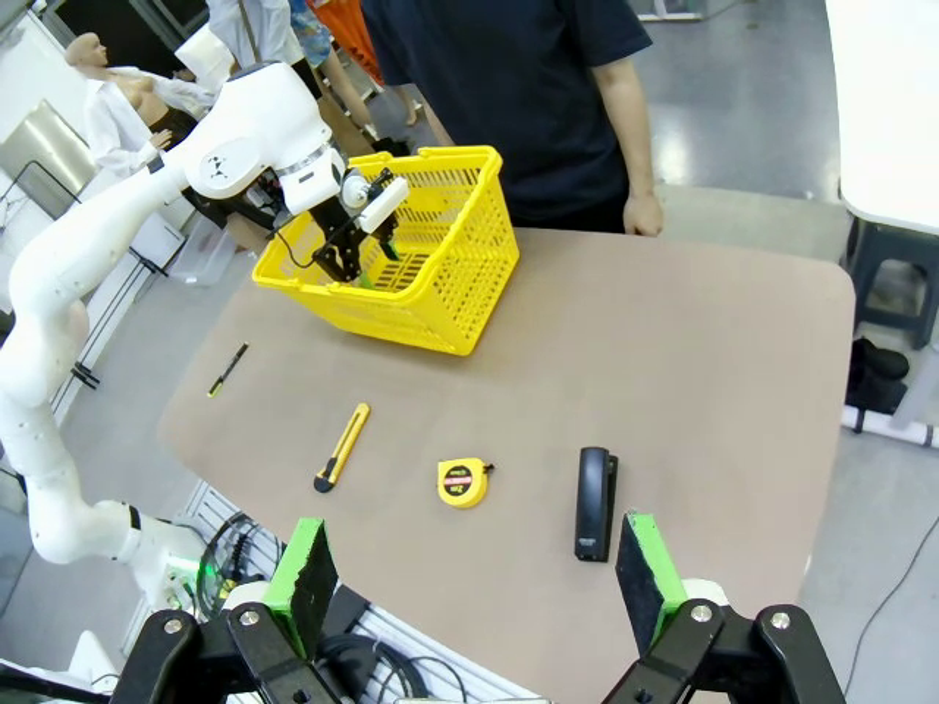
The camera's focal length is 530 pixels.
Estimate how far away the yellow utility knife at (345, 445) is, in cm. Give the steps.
Physical size ~ 14.1 cm
Edges: (319, 490), (369, 407)
Size in pixels = sqrt((369 - 319)**2 + (490 - 407)**2) = 97 px
Distance from the camera = focal length * physical size / size in pixels = 530 * 14.1 / 97 = 77.0 cm
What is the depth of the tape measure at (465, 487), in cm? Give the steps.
Physical size ~ 6.0 cm
Edges: (465, 458), (465, 508)
Size in pixels = 508 - 458 = 50 px
Distance from the camera = focal length * physical size / size in pixels = 530 * 6.0 / 50 = 63.6 cm
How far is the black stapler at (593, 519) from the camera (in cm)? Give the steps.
Physical size ~ 11.6 cm
Edges: (591, 561), (599, 448)
Size in pixels = sqrt((599 - 591)**2 + (561 - 448)**2) = 113 px
Distance from the camera = focal length * physical size / size in pixels = 530 * 11.6 / 113 = 54.4 cm
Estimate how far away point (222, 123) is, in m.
0.51
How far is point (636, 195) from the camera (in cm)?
87.8
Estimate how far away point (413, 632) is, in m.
0.71
